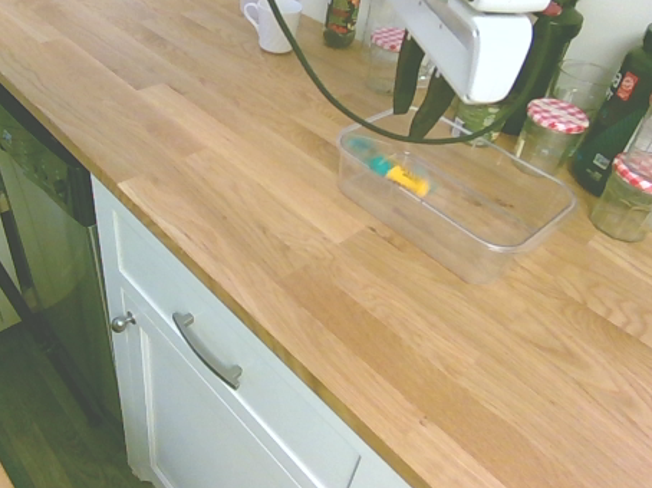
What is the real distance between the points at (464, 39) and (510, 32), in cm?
4.3
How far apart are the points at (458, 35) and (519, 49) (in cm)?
5.4
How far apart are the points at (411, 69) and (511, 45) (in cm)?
14.7
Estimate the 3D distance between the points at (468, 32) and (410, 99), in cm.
14.6
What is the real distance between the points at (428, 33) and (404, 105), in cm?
10.4
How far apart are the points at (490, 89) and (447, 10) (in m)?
0.087
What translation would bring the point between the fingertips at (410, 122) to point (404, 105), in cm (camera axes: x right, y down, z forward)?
-0.5, -1.9, 0.5
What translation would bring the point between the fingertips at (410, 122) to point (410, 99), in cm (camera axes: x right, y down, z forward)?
0.0, -2.5, 0.1
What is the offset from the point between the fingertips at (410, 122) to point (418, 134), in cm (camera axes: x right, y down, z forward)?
0.4, 1.5, -2.2
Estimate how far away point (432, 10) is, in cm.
52.4
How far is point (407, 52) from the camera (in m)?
0.590
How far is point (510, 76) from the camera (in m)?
0.468
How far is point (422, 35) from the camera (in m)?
0.543
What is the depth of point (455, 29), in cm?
49.2
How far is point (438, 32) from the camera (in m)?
0.517
